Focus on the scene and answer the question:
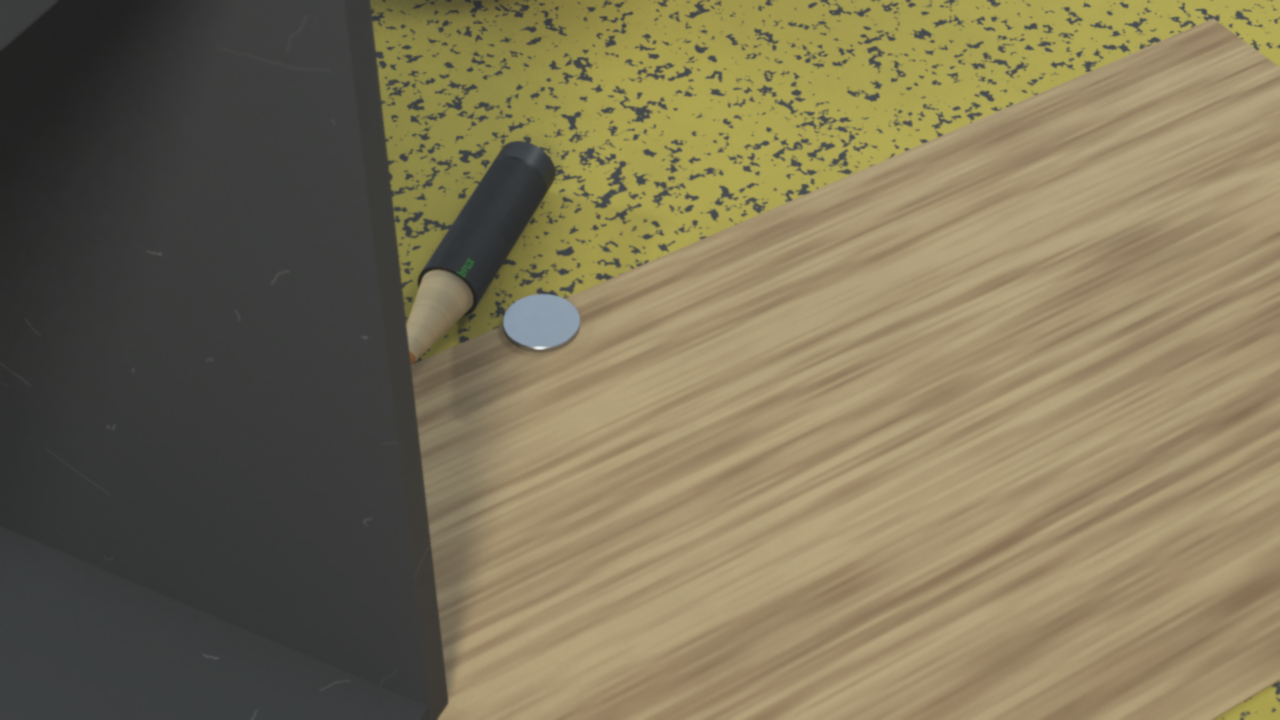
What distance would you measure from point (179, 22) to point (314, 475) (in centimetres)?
11.6

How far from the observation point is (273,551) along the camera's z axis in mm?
498

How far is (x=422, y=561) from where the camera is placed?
47.9 centimetres

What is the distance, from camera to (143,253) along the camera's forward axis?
1.459ft

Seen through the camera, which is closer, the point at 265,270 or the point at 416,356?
the point at 265,270

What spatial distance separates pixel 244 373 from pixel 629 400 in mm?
157

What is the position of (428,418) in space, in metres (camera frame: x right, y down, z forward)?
(-0.057, 0.016, 0.587)

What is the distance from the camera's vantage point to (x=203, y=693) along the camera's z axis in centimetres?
51.5

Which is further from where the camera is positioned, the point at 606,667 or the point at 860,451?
the point at 860,451

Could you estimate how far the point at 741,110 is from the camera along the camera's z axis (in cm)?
68.0

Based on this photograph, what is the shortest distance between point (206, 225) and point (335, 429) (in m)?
0.05

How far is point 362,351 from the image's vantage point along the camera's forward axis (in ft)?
1.42

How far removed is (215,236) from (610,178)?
242 millimetres

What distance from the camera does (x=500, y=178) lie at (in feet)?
2.06

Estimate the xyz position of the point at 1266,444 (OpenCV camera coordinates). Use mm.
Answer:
(166, 22, 580)

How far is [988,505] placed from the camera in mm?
565

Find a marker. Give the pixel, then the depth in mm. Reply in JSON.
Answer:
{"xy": [478, 242], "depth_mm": 611}
